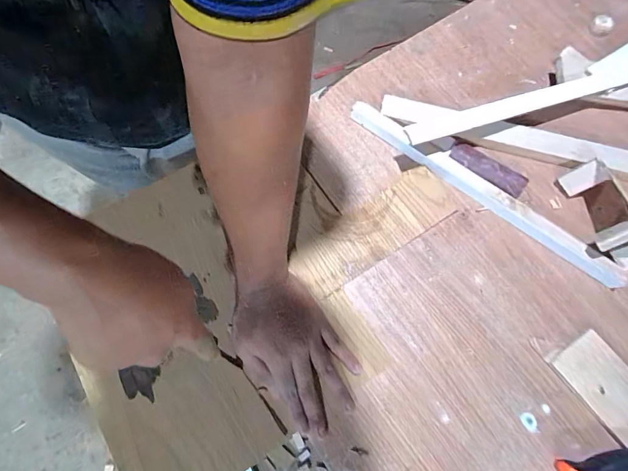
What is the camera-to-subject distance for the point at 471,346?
1.423 ft

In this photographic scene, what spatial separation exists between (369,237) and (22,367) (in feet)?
3.812

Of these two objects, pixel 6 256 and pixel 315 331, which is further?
pixel 315 331

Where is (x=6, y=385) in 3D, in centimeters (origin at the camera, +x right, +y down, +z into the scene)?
(-89.7, 43.8, 101.8)

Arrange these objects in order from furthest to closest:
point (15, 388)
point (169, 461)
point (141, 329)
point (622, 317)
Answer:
point (15, 388) > point (622, 317) > point (169, 461) > point (141, 329)

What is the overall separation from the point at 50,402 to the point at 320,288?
1049 mm

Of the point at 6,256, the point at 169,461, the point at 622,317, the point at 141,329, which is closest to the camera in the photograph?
the point at 6,256

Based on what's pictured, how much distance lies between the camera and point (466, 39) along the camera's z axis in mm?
574

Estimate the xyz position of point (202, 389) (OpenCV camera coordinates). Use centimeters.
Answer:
(-11.8, 16.2, 38.3)

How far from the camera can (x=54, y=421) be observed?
1.003 m

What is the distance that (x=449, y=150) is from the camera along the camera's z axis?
48.8 cm

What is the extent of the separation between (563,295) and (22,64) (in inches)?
24.07

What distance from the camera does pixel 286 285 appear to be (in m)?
0.398

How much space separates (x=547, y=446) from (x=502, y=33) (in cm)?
55.3

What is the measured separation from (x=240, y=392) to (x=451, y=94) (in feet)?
1.571

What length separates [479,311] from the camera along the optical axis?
0.446m

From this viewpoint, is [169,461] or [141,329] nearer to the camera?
[141,329]

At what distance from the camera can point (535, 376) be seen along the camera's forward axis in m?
0.427

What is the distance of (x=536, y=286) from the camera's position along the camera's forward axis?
0.462 meters

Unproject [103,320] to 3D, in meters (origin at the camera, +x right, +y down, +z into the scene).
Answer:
(-0.128, 0.052, 0.216)

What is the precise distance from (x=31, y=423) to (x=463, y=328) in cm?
119.8

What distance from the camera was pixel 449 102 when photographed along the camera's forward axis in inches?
21.00

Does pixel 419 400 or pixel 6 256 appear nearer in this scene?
pixel 6 256
